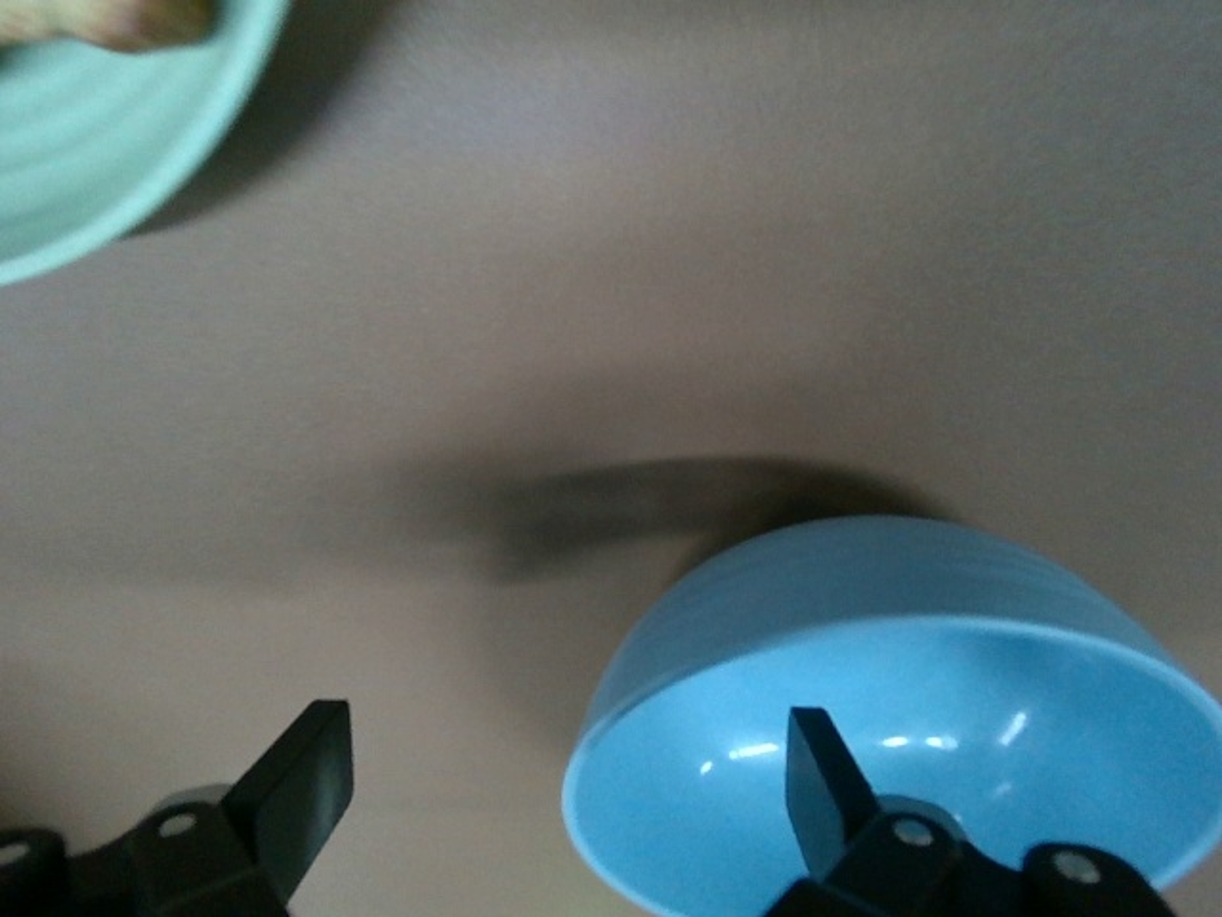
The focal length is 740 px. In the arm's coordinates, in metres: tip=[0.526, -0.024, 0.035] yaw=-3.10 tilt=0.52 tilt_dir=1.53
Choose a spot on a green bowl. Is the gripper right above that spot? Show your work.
Green bowl: at (107, 132)
Where the gripper would land: (570, 746)
Gap right in the picture ≈ -0.072 m
Gap up in the picture ≈ 0.122 m
Picture right, in the arm's axes = (cos(yaw), sin(yaw)) = (cos(-3.10), sin(-3.10)) = (-0.999, -0.042)
Picture up, in the arm's axes = (-sin(yaw), cos(yaw)) = (0.042, -0.999)
Move = gap right · picture right + gap up · picture up = -0.072 · (-0.999, -0.042) + 0.122 · (0.042, -0.999) = (0.077, -0.119) m
Target = tip + move = (0.526, -0.024) + (0.077, -0.119) = (0.603, -0.143) m
Distance to move = √(0.077² + (-0.119)²) = 0.142 m
Lined up (within 0.02 m)? 0.142 ≥ 0.02, so no
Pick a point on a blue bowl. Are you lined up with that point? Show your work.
Blue bowl: at (990, 692)
Where the gripper would land: (570, 746)
Gap right in the picture ≈ 0.107 m
Gap up in the picture ≈ -0.013 m (as if seen from straight overhead; perspective puts the point's pixel above the landing spot)
Picture right, in the arm's axes = (cos(yaw), sin(yaw)) = (cos(-3.10), sin(-3.10)) = (-0.999, -0.042)
Picture up, in the arm's axes = (-sin(yaw), cos(yaw)) = (0.042, -0.999)
Move = gap right · picture right + gap up · picture up = 0.107 · (-0.999, -0.042) + (-0.013) · (0.042, -0.999) = (-0.107, 0.008) m
Target = tip + move = (0.526, -0.024) + (-0.107, 0.008) = (0.419, -0.016) m
Distance to move = √((-0.107)² + 0.008²) = 0.107 m
Lined up (within 0.02 m)? 0.107 ≥ 0.02, so no
